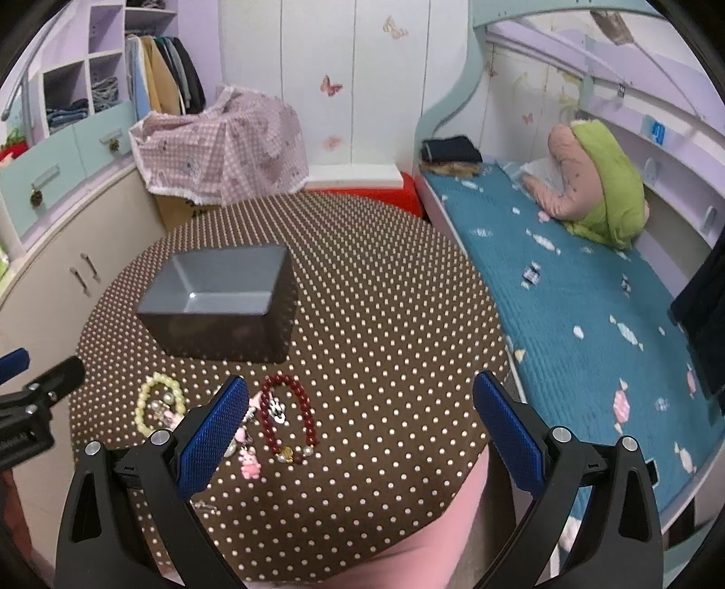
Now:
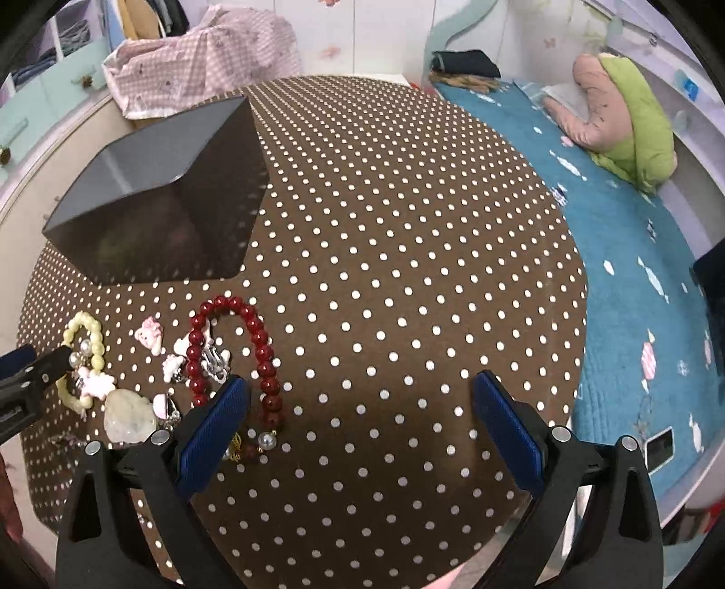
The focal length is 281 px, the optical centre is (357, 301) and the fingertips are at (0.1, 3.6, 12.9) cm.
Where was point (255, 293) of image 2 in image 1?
[297, 373]
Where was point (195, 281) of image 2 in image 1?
[256, 364]
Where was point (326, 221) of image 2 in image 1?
[337, 331]
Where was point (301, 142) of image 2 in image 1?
[317, 267]
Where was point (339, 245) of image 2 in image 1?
[346, 347]
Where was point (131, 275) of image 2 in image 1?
[202, 353]
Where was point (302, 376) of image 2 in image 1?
[327, 418]
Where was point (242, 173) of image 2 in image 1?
[283, 293]
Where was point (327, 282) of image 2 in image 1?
[340, 368]
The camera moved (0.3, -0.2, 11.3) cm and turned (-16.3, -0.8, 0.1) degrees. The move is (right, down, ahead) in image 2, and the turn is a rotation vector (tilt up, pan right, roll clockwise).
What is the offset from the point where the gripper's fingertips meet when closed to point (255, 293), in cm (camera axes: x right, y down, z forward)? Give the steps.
Match in image 1: (297, 373)
Lens distortion: small
Corrected for the turn = (297, 373) rotated by (16.3, 0.8, -0.1) degrees = (303, 292)
Disparity in x = 303 - 255 = 48 px
Pixels from centre = 303 - 357 = -54 px
Depth = (focal length · move right - pixels from centre · move ahead) / disparity = (281 · 0.3 - (-54) · 11.3) / 48 = (84.3 - (-610.2)) / 48 = 694.5 / 48 = 14.5 cm
Right of the camera ≈ -5.5 cm
Down from the camera ≈ -0.4 cm
Offset = (right, down, depth) - fingertips = (-5.5, -0.4, 14.5) - (0.1, 3.6, 12.9) = (-5.6, -4.0, 1.6) cm
Would the fingertips close on that exact spot? no
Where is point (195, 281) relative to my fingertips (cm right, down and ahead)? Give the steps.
Match in image 1: (256, 364)
Lens distortion: too large to triangulate
Depth ≈ 14.5 cm
Right of the camera ≈ -9.4 cm
Down from the camera ≈ -1.2 cm
Offset = (right, down, depth) - fingertips = (-9.4, -1.2, 14.5) - (0.1, 3.6, 12.9) = (-9.5, -4.8, 1.6) cm
Would the fingertips close on that exact spot? no
